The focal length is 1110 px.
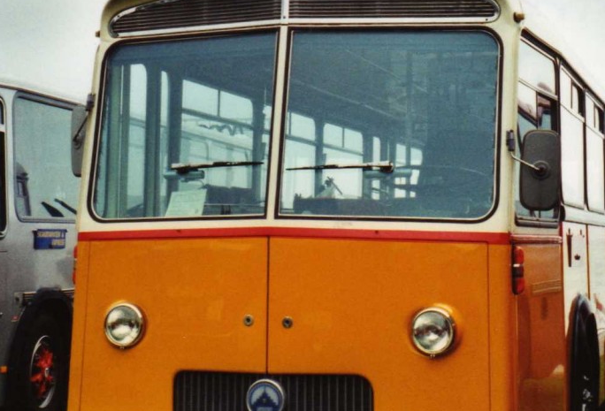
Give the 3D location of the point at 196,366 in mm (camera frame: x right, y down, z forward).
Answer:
(-520, 792, 5502)

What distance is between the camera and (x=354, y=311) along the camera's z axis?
535cm

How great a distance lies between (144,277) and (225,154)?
75cm

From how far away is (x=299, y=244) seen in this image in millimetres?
5442

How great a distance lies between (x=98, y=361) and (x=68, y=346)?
4.42m

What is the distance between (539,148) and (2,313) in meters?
5.19

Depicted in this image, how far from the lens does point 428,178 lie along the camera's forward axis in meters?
5.47

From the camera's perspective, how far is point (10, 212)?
917cm

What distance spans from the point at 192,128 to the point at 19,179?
398 cm

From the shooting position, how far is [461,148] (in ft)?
18.1

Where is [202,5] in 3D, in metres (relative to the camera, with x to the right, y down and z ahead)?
(-0.54, -1.08, 5.95)

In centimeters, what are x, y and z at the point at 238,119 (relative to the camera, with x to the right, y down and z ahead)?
(-33, -44, 571)

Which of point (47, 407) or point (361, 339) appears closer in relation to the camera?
point (361, 339)

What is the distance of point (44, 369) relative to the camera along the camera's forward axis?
9.66 metres

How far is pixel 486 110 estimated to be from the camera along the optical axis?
18.2 ft

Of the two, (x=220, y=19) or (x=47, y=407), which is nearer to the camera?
(x=220, y=19)

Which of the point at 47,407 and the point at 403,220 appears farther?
the point at 47,407

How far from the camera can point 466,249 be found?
5307 millimetres

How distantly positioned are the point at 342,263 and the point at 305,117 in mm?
763

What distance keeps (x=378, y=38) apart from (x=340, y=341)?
154 cm

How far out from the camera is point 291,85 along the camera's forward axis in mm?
5637
